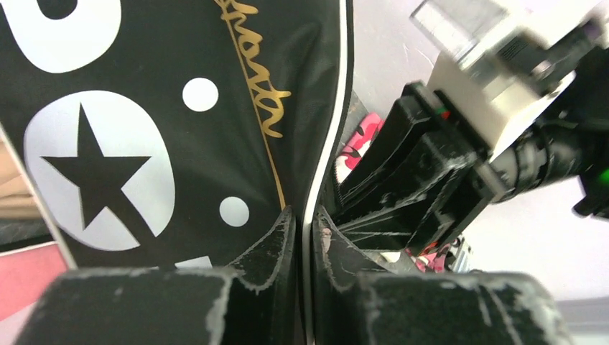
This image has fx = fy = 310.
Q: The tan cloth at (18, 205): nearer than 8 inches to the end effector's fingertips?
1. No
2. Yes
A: 1.
